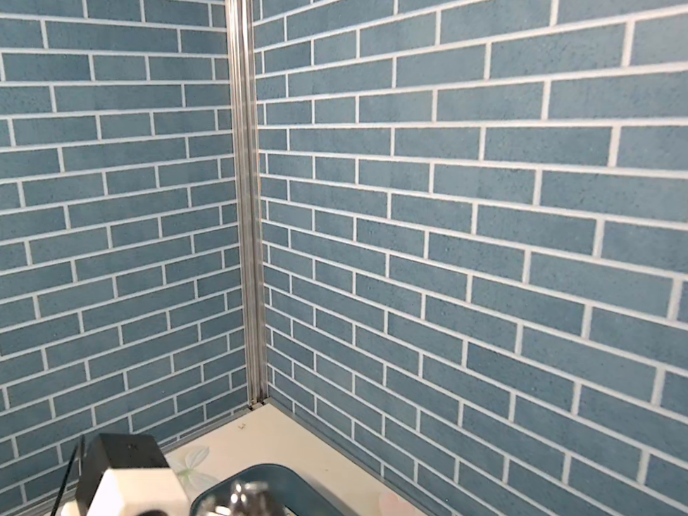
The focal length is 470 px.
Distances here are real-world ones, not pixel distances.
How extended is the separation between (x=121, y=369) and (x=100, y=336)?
7.4 cm

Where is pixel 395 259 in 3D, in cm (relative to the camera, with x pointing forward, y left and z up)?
(69.9, -6.4, -0.1)

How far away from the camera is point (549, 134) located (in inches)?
21.02

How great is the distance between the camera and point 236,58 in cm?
80.5

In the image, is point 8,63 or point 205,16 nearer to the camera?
point 8,63

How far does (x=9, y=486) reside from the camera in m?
0.657

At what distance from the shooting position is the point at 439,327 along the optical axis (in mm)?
674

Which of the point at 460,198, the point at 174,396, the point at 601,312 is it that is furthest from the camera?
the point at 174,396

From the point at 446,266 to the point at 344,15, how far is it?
346 millimetres

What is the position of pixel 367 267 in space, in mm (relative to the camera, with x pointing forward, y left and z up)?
(739, -28, -13)

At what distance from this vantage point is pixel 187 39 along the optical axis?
0.742 metres

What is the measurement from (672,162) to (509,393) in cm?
28.6

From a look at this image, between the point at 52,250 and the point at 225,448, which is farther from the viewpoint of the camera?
the point at 225,448

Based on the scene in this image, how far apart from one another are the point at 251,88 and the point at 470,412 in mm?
587

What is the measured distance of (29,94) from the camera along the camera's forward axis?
57.8cm

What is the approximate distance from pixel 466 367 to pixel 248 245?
1.442 ft

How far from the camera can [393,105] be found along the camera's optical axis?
64.6 centimetres

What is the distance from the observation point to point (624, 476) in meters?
0.562

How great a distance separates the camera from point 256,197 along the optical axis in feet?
2.890

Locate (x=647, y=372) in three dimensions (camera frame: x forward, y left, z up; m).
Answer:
(0.527, -0.273, -0.098)

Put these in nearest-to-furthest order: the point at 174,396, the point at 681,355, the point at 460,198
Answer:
the point at 681,355 < the point at 460,198 < the point at 174,396

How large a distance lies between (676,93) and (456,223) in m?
0.229
